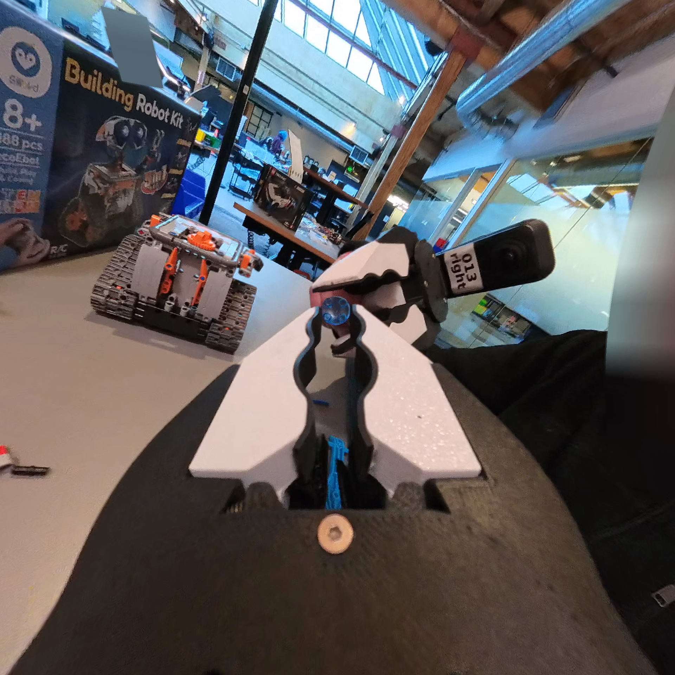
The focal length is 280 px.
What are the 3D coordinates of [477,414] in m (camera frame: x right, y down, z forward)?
(0.038, 0.021, 0.076)

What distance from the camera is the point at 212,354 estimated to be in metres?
0.351

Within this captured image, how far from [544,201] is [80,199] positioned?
14.141 feet

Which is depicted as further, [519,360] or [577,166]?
[577,166]

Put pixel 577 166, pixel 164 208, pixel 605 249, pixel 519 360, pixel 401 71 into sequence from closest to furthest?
pixel 519 360 < pixel 164 208 < pixel 605 249 < pixel 577 166 < pixel 401 71

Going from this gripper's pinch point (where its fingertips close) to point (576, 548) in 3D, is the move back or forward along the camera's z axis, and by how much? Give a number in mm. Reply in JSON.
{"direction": "back", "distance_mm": 101}

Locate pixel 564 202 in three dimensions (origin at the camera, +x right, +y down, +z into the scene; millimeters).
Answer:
(2478, -1476, 3092)

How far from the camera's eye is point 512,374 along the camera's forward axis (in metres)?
0.423

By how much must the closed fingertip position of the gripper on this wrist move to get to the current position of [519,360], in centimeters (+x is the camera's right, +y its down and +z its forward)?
(27.5, 5.1, 27.7)

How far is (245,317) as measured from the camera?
354 mm

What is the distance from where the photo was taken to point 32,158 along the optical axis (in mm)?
262

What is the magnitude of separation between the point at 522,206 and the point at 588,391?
13.656 feet

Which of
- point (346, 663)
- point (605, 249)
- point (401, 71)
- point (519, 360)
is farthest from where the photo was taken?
point (401, 71)

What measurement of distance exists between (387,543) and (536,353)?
0.464 m

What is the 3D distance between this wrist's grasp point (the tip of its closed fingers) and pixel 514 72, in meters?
3.849

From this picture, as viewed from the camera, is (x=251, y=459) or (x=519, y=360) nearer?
(x=251, y=459)

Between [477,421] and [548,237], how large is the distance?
19.3cm

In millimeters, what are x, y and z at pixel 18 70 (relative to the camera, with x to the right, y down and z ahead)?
(-250, -209, 222)

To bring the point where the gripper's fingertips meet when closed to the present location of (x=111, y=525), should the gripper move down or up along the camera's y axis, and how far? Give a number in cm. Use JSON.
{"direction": "down", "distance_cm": 5.1}

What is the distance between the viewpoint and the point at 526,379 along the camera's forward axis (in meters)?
0.410

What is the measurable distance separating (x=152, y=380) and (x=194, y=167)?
4204 mm

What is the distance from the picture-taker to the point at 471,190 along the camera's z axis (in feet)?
15.106

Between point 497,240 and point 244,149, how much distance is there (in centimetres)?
596.1

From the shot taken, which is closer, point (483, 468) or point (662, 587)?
point (483, 468)

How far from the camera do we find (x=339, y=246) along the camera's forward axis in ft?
7.423

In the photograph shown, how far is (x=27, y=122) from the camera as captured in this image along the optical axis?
24.4cm

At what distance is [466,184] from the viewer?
454.4cm
